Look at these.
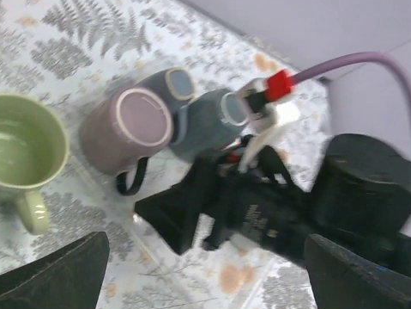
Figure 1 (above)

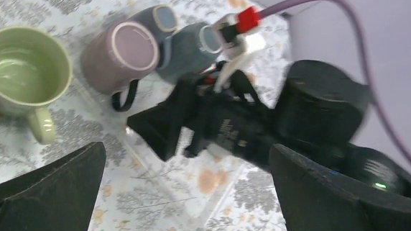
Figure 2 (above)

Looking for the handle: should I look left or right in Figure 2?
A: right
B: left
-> B: left
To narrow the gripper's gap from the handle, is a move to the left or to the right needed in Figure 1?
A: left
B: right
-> A: left
